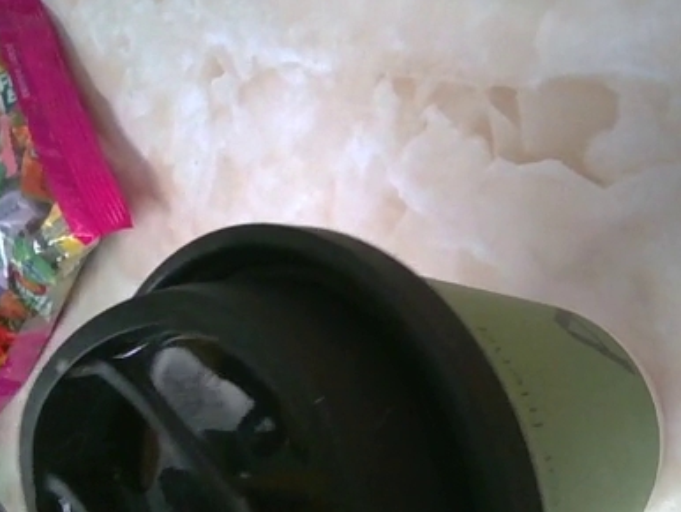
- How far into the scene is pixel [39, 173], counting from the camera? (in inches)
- 12.1 in.
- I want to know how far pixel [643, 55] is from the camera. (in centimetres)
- 17.3 cm.
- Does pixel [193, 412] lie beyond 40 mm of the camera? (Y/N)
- Y.
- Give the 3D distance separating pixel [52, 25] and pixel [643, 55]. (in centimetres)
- 30.1 cm.
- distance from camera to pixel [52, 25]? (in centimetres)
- 36.8 cm.
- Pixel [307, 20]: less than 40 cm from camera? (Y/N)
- Y.
